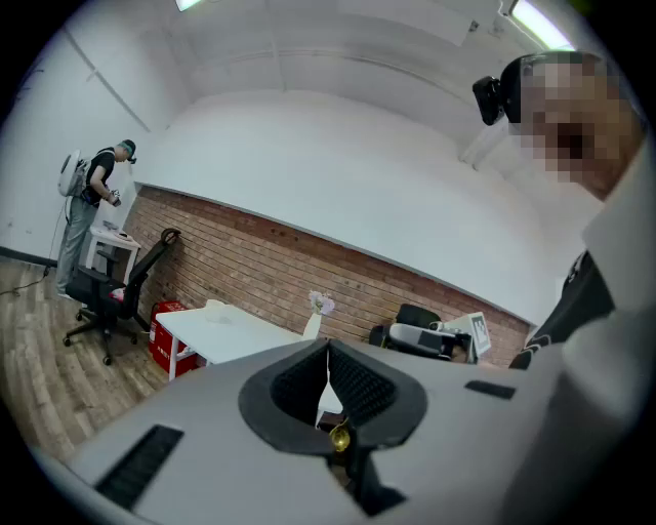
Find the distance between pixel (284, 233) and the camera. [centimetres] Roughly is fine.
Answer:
113 centimetres
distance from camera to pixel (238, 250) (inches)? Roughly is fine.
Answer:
43 inches
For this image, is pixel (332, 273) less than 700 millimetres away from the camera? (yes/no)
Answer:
no
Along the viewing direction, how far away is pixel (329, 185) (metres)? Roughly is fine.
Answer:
1.04 metres
